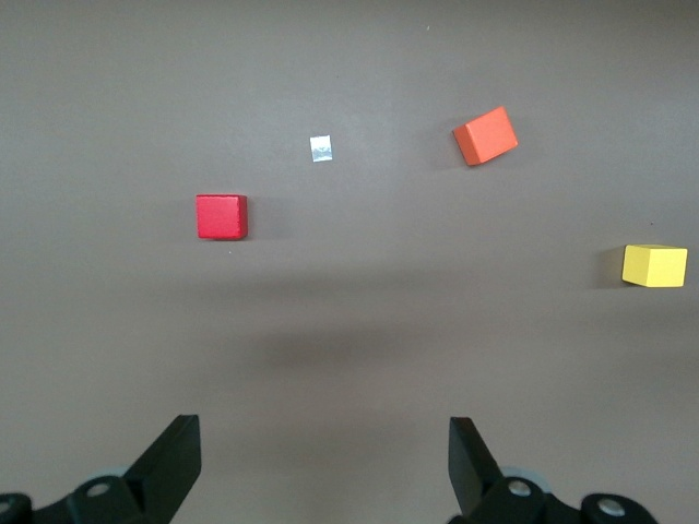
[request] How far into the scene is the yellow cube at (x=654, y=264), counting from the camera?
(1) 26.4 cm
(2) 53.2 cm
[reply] 2
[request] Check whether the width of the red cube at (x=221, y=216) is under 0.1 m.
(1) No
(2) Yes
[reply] 2
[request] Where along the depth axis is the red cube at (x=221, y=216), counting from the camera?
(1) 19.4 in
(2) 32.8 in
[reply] 1
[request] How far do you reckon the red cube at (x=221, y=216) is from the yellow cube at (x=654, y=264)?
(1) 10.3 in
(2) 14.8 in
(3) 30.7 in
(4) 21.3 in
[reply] 4
